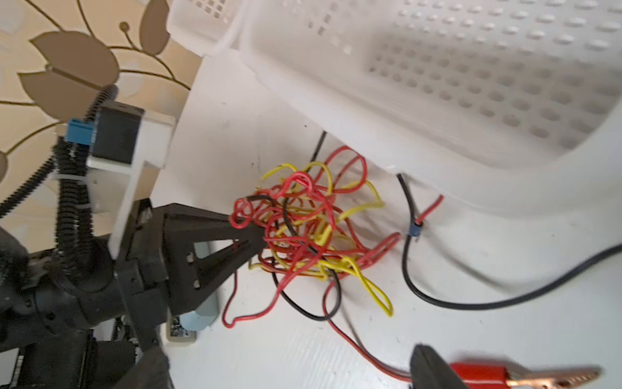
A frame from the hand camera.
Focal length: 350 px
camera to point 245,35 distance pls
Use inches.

Point 245,35 sits about 10.5 in away.

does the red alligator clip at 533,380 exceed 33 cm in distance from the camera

No

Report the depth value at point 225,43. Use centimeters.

I'd say 29.5 cm.

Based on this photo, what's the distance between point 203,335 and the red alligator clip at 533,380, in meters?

Close to 0.325 m.

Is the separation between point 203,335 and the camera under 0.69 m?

Yes

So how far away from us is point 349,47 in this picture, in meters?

0.301 m.

